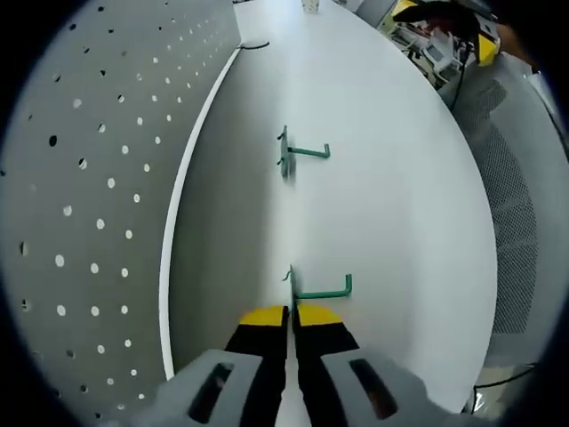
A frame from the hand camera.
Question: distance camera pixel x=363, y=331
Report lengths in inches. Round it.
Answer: 4 inches

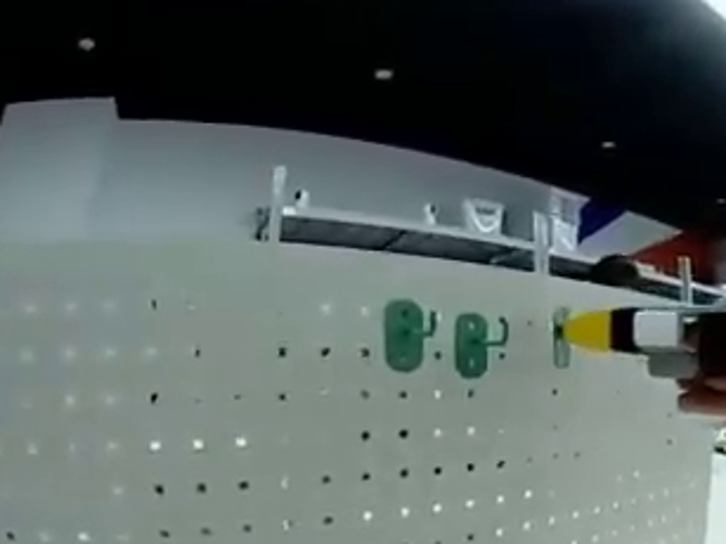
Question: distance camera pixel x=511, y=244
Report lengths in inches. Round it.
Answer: 109 inches

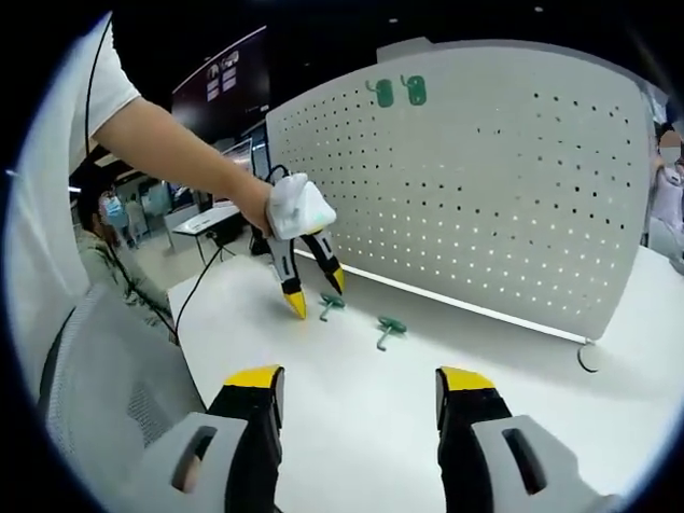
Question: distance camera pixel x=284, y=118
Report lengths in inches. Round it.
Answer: 17 inches

